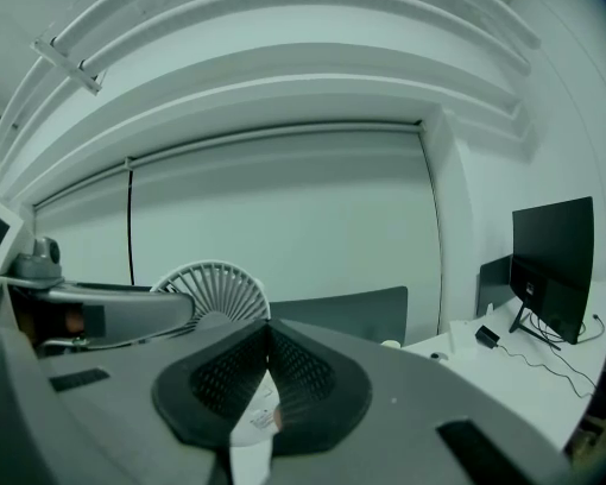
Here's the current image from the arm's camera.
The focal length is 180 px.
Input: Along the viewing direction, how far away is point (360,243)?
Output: 84.1 cm.
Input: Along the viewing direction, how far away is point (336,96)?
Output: 66.0 cm.
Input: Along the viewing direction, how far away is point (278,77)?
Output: 63.6 cm.
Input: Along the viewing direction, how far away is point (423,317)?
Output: 87.2 cm.
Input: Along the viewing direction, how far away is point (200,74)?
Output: 54.4 cm.
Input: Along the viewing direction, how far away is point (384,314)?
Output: 57.9 cm.
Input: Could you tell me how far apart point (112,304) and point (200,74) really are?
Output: 100.9 cm.
